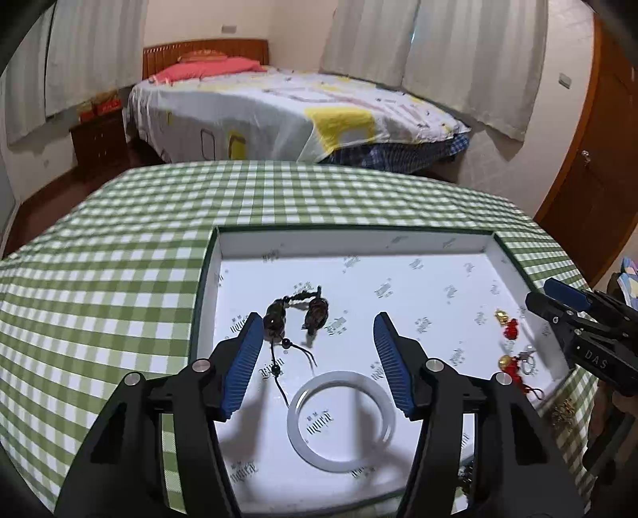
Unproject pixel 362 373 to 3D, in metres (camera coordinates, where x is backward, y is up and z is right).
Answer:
(-0.157, -0.082, 0.031)

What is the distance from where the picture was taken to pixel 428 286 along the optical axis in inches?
8.85

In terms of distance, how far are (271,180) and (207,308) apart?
0.261 m

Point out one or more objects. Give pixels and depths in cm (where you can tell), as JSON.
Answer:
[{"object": "wooden door", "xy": [590, 159]}, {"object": "shallow white box", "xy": [359, 241], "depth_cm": 23.4}, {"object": "white bangle", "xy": [341, 420]}, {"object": "green checked tablecloth", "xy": [120, 259], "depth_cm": 19.5}, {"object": "bed", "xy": [279, 112], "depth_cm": 43.3}, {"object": "dark bead pendant", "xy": [318, 312], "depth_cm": 18.0}]

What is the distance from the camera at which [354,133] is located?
50.2 centimetres

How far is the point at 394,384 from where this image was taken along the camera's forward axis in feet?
0.275

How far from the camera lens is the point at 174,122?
776mm

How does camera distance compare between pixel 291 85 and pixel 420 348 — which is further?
pixel 291 85

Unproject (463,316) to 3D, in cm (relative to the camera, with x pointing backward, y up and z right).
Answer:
(-20.2, -5.7, 13.9)

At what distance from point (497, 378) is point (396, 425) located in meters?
0.099

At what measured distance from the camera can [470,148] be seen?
4.318ft

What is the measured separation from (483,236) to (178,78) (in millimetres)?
1970

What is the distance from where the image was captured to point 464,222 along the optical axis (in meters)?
0.345

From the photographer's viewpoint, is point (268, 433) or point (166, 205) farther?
point (166, 205)

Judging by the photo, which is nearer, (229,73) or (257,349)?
(257,349)

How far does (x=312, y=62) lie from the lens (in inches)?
69.01

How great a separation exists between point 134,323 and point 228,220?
158mm

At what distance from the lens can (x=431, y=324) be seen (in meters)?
0.193
